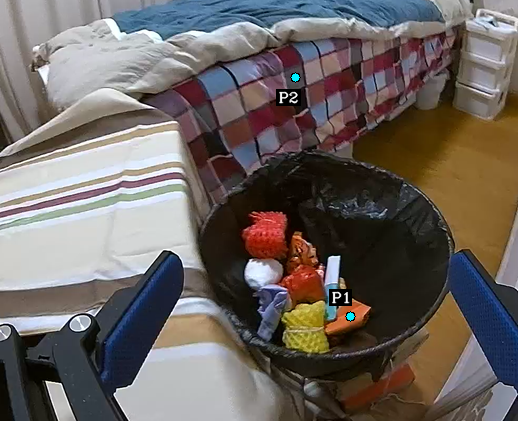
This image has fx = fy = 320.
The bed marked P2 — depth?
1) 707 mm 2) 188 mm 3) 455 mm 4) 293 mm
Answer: 1) 707 mm
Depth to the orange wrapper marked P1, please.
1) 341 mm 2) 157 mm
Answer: 1) 341 mm
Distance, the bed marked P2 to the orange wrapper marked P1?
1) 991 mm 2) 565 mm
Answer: 2) 565 mm
